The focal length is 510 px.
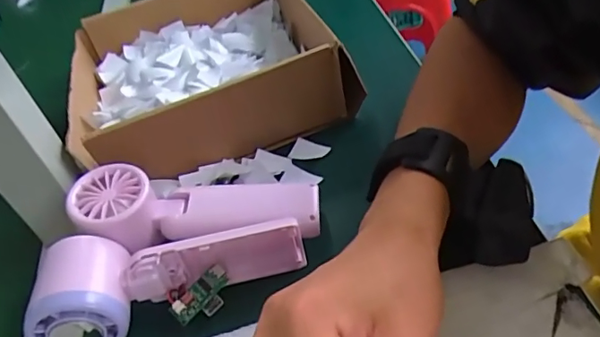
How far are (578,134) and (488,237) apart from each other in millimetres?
407

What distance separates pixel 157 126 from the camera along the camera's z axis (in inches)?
14.35

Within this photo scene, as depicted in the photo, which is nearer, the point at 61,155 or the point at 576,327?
the point at 576,327

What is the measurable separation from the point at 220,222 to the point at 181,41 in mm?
233

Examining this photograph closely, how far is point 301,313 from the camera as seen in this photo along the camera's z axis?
0.677ft

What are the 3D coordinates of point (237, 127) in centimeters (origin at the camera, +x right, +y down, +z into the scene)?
(-4.9, -3.2, 39.5)

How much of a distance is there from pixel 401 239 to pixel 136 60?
1.151ft

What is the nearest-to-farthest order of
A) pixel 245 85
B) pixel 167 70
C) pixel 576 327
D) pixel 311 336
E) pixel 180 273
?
pixel 311 336 → pixel 576 327 → pixel 180 273 → pixel 245 85 → pixel 167 70

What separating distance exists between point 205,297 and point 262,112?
151 millimetres

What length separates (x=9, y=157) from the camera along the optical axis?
0.332 m

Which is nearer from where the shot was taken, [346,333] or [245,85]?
[346,333]

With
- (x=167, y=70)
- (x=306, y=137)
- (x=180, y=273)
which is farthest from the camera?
(x=167, y=70)

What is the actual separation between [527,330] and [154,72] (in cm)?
36.7

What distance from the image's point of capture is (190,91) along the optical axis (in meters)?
0.424

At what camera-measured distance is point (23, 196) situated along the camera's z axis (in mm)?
353

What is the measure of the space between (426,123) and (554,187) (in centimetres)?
34.7

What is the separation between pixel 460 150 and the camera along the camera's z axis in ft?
0.983

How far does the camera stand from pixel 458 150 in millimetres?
298

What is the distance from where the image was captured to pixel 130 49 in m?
0.506

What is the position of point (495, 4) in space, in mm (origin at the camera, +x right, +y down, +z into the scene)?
(122, -102, 315)

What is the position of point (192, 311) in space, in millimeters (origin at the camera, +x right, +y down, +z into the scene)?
(-66, 87, 309)

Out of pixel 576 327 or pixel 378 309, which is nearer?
pixel 378 309

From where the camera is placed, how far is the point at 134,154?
37.6 cm
